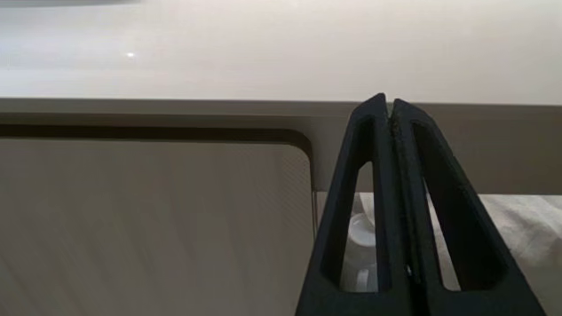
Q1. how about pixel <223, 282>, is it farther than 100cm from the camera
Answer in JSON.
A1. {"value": false}

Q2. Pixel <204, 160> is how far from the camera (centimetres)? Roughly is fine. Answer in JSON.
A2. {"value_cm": 44}

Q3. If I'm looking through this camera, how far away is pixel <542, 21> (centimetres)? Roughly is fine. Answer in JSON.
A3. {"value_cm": 45}

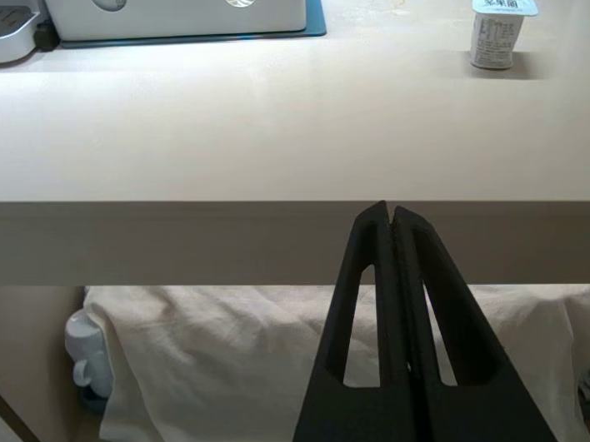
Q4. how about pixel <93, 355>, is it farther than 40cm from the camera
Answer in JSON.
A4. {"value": true}

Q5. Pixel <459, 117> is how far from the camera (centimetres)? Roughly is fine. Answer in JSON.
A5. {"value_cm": 48}

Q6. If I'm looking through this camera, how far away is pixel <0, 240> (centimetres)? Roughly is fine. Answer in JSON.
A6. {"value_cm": 46}

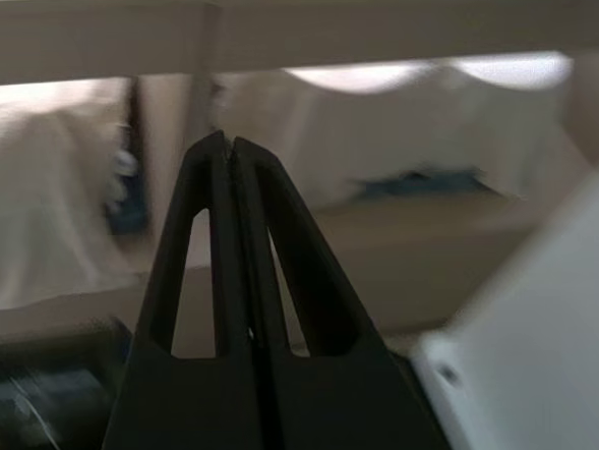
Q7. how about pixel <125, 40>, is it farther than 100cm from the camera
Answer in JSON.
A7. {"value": false}

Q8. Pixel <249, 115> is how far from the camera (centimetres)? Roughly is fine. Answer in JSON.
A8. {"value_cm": 100}

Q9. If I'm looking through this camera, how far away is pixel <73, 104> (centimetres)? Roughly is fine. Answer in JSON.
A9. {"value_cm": 82}

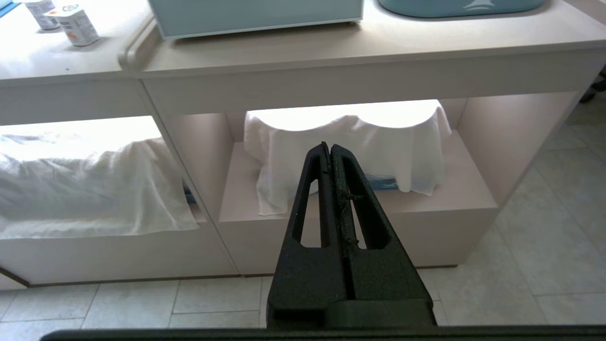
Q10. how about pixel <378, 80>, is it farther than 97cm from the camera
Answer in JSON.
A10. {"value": false}

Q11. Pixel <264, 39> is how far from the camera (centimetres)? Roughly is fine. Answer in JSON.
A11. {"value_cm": 58}

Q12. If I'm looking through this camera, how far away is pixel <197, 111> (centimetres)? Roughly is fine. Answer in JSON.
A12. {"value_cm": 61}

